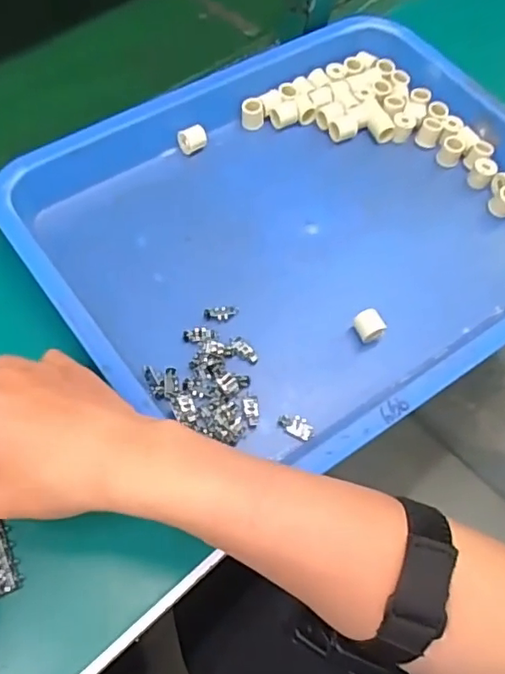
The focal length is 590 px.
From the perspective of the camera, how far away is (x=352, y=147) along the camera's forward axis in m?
0.572

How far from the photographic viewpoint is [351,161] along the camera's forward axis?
56.4 cm

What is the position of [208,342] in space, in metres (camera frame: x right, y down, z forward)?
(-0.033, 0.004, 0.439)

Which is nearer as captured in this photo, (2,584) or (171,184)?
(2,584)

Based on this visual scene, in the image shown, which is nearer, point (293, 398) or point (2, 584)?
point (2, 584)

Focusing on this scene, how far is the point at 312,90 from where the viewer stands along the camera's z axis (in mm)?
584

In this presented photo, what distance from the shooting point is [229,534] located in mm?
267

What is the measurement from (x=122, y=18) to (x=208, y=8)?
0.095 metres

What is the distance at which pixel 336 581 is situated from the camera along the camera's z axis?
263 mm

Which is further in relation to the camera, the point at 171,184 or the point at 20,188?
the point at 171,184

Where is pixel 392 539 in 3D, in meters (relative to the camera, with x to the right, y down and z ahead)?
(0.065, 0.093, 0.265)

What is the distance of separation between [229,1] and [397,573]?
64.8cm

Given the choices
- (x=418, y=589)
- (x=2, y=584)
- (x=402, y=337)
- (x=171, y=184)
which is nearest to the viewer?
(x=418, y=589)

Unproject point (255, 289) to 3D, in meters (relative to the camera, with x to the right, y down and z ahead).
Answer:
(0.002, -0.036, 0.473)

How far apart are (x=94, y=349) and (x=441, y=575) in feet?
0.844

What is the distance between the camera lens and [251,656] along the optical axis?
48.1 cm

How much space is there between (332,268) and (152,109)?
0.711ft

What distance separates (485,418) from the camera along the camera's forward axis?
3.634 ft

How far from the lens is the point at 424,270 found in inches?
20.27

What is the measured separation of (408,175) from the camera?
0.567 metres

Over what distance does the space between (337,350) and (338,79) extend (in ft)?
0.957

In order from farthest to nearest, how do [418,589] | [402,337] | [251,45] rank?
[251,45] > [402,337] > [418,589]

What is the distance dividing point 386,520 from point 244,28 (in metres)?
0.581
